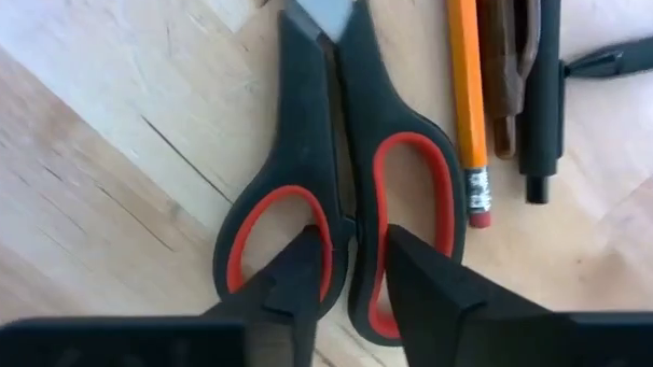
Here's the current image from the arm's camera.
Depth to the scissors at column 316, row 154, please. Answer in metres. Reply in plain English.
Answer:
In this image, the depth of the scissors at column 316, row 154 is roughly 0.085 m.
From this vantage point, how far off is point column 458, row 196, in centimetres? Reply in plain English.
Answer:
Point column 458, row 196 appears at a camera distance of 9.4 cm.
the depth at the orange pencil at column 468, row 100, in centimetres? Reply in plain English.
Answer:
The orange pencil at column 468, row 100 is at a depth of 8.8 cm.
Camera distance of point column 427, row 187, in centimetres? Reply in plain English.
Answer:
Measured from the camera, point column 427, row 187 is 9.9 cm away.
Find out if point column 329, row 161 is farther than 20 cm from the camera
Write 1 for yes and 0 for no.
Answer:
0
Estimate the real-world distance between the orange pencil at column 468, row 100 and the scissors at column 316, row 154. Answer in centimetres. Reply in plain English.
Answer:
Taking depth into account, the orange pencil at column 468, row 100 and the scissors at column 316, row 154 are 4.1 cm apart.
